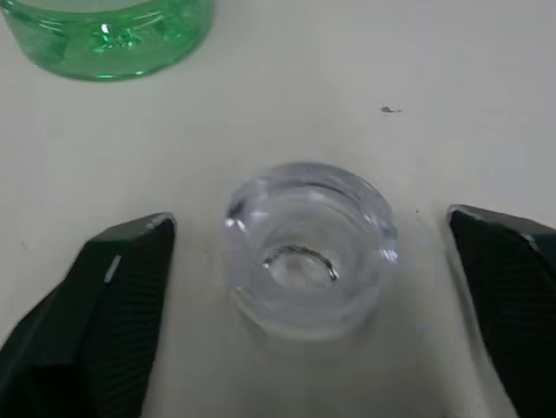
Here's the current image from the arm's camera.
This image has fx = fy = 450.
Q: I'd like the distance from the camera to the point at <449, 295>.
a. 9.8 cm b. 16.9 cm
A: a.
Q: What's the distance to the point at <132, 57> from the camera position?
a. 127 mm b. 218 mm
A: a.
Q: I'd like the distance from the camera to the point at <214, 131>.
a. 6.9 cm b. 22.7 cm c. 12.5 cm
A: c.
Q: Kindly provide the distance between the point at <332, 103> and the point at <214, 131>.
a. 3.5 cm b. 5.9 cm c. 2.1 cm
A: a.
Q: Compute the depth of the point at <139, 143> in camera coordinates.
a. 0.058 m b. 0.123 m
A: b.
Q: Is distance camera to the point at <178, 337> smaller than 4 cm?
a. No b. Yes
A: a.
